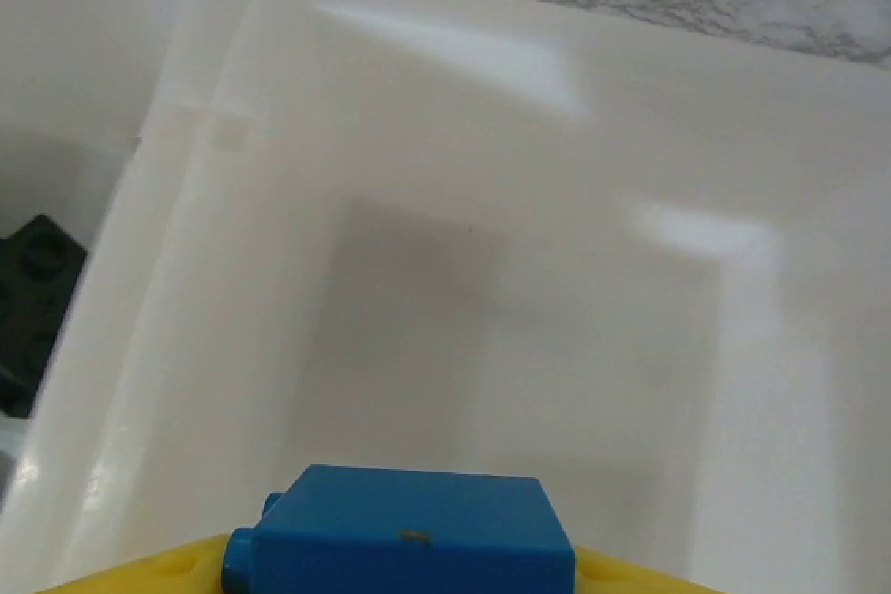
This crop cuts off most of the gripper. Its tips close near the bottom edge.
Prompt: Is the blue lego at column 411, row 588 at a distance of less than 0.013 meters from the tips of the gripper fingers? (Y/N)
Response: N

